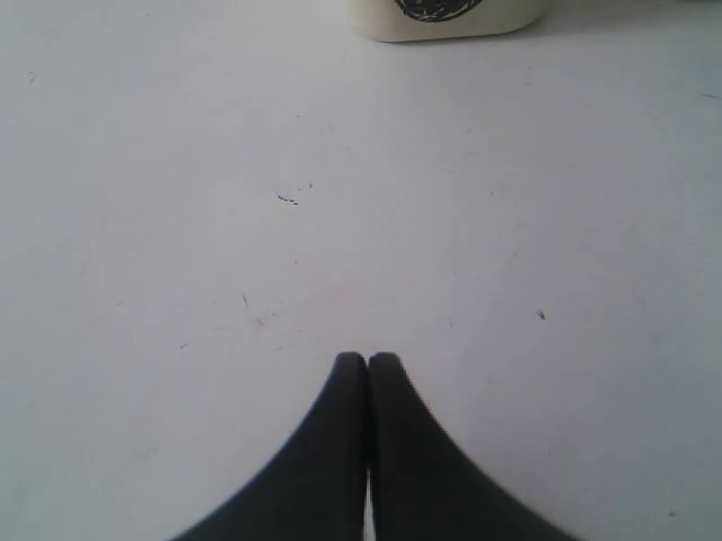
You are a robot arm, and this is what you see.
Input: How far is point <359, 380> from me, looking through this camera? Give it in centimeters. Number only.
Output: 10.1
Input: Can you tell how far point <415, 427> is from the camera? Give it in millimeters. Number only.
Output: 86
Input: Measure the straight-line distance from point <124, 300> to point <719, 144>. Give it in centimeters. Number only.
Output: 33.4
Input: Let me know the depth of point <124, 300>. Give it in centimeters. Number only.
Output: 27.6
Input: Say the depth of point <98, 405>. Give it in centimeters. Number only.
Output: 23.9
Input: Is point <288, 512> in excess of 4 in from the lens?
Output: No
